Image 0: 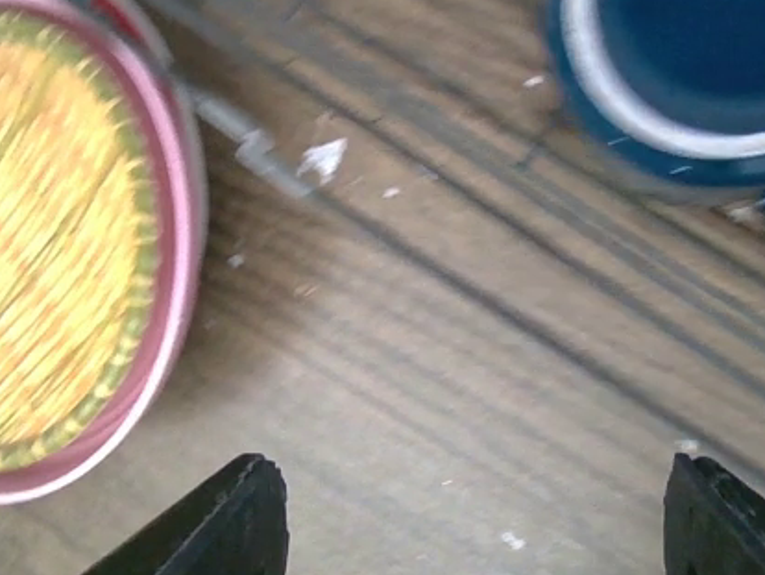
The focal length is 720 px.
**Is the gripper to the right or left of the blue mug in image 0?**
Left

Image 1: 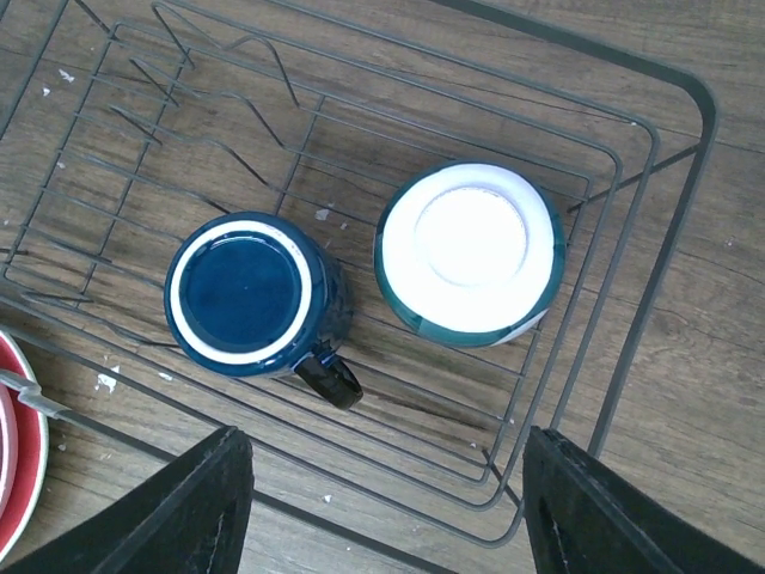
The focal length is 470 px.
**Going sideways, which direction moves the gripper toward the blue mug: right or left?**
Left

